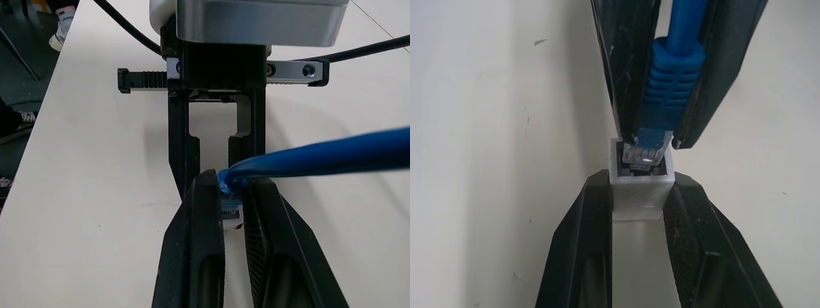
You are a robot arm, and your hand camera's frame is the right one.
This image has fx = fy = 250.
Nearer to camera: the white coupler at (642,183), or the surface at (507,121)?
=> the white coupler at (642,183)
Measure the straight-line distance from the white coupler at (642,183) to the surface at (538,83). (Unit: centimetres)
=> 8.6 cm
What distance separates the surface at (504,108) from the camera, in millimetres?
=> 126 mm
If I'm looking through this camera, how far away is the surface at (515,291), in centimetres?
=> 9.7 cm
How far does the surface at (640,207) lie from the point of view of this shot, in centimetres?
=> 9.3 cm
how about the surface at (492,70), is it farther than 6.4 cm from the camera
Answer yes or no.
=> yes
